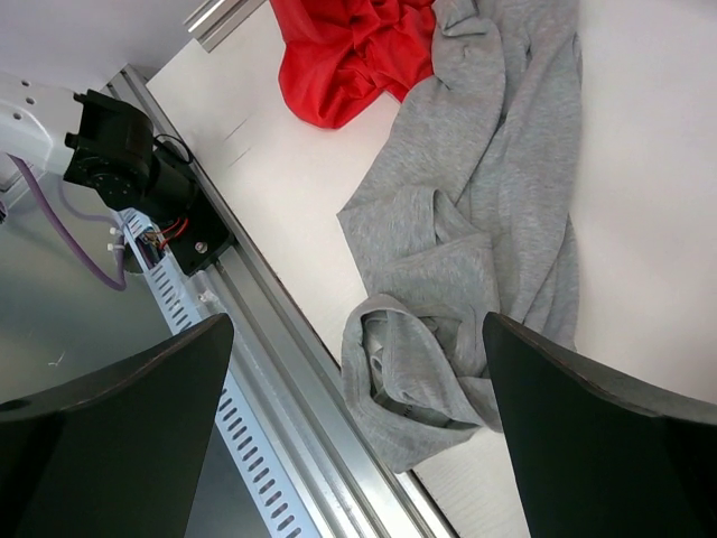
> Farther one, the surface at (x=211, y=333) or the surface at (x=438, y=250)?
The surface at (x=438, y=250).
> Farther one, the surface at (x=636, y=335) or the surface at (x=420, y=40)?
The surface at (x=420, y=40).
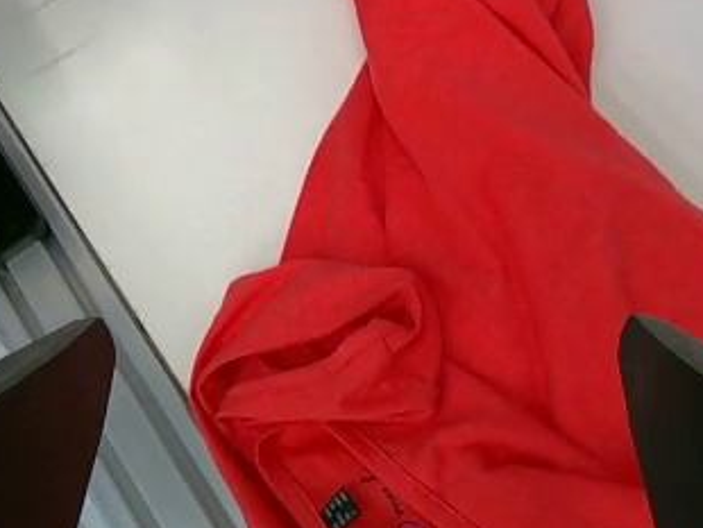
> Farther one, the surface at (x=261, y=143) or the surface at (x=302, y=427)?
The surface at (x=261, y=143).
